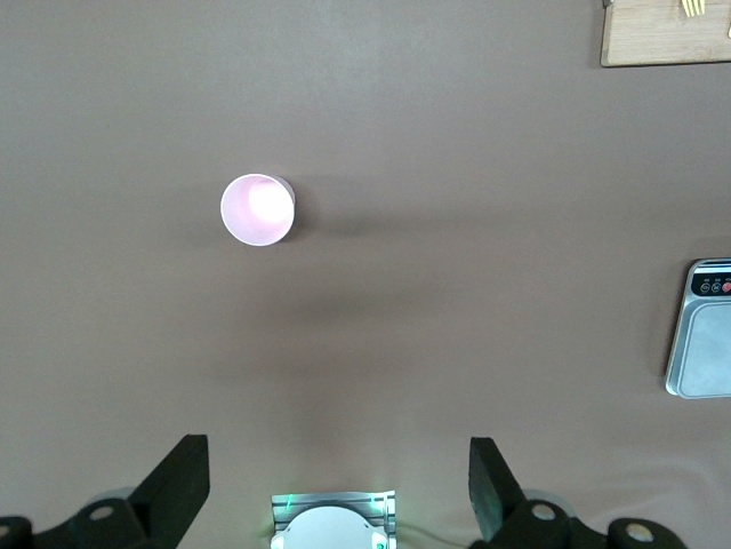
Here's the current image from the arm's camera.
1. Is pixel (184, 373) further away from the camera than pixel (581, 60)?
Yes.
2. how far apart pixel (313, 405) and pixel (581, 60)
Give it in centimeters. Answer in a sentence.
It's about 57 centimetres.
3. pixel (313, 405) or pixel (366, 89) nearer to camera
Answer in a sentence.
Pixel (366, 89) is closer.
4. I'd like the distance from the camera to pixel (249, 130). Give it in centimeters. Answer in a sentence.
I'd estimate 52 centimetres.
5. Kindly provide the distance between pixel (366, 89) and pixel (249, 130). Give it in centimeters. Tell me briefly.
Looks like 14 centimetres.
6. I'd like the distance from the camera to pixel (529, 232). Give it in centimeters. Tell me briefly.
Approximately 57 centimetres.
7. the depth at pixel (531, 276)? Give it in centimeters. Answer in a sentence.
I'd say 59 centimetres.
